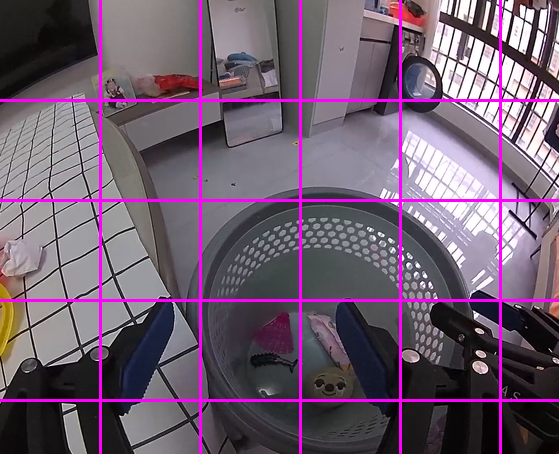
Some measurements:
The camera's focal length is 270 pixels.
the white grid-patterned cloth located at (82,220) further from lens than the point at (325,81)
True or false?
False.
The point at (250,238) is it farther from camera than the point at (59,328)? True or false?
True.
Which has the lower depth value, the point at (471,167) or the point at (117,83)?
The point at (117,83).
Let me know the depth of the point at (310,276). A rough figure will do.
15 in.
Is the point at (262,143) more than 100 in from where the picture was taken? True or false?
False.
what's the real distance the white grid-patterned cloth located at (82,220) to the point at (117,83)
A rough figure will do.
50 in.
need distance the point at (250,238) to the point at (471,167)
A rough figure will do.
93 in.
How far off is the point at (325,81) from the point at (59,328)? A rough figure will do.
66 in.
